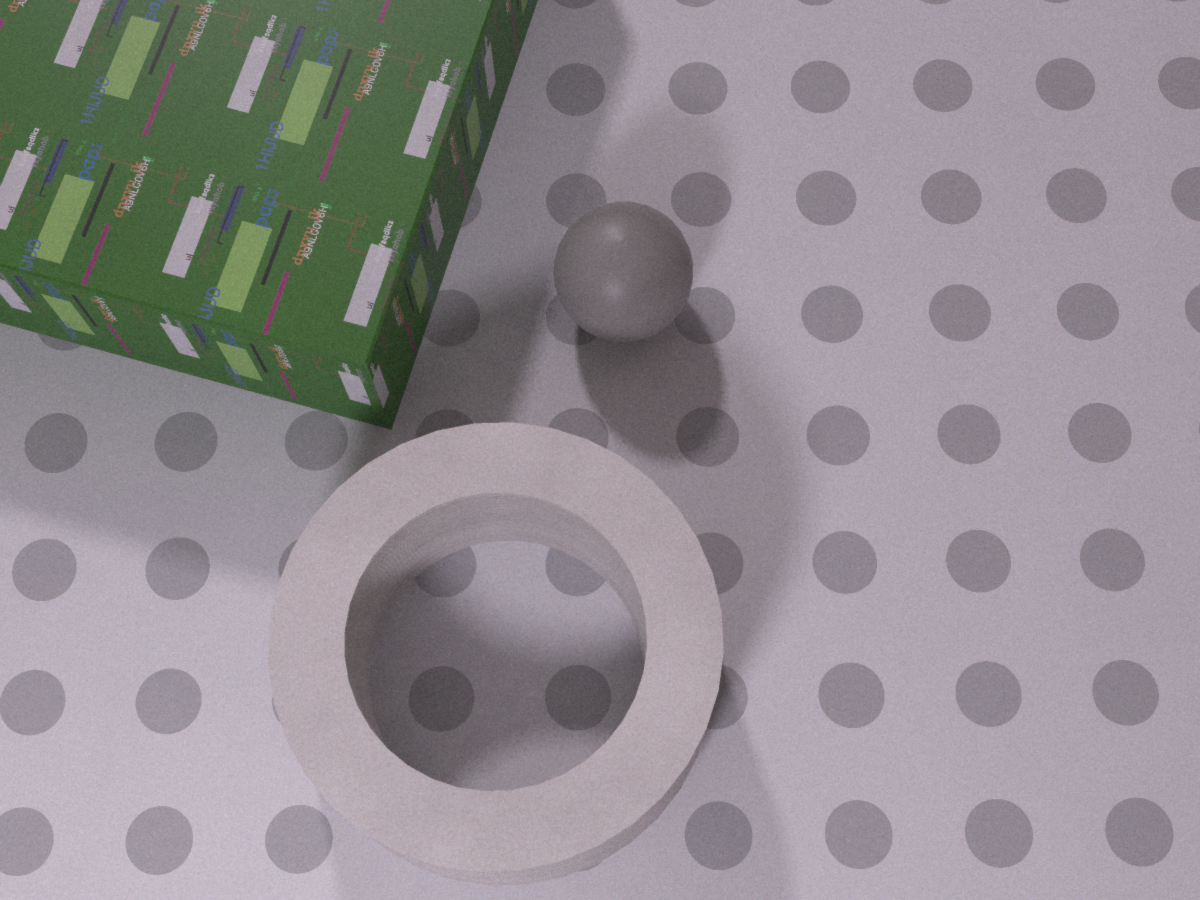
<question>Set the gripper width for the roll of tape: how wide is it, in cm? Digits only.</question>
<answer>11.3</answer>
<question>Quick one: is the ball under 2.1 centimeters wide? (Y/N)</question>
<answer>N</answer>
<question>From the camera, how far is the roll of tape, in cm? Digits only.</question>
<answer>46.8</answer>
